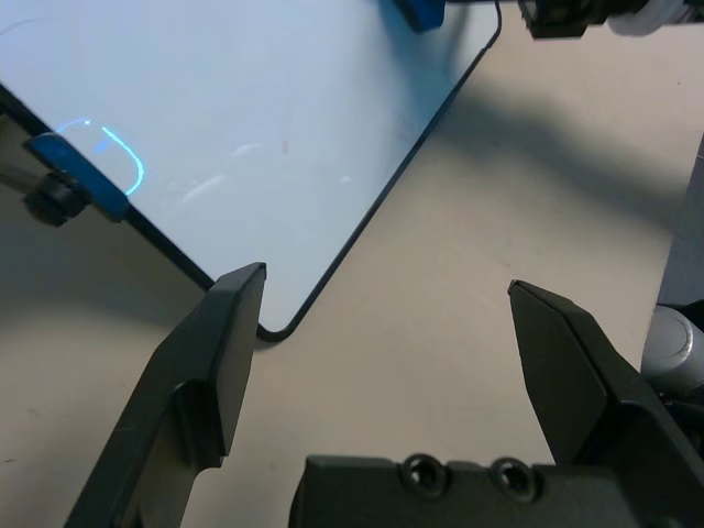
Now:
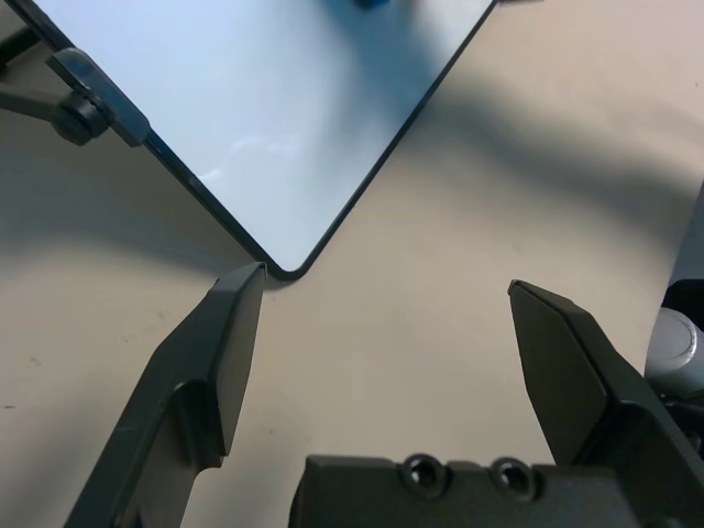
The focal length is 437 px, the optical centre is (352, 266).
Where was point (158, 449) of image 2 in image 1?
on the gripper
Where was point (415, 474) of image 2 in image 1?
on the gripper
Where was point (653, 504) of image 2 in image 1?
on the gripper
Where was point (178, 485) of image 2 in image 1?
on the gripper
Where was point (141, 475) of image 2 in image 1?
on the gripper
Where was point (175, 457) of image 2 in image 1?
on the gripper
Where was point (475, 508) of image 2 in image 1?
on the gripper
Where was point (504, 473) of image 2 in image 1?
on the gripper
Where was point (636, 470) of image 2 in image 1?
on the gripper
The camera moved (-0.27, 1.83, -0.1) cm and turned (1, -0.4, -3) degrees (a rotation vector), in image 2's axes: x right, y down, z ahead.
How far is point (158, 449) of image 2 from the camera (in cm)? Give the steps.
Match in image 1: it moves with the camera, so can't triangulate
Estimated depth ~ 6.6 cm
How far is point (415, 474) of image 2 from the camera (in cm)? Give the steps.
Match in image 1: it moves with the camera, so can't triangulate
Estimated depth ~ 5.9 cm
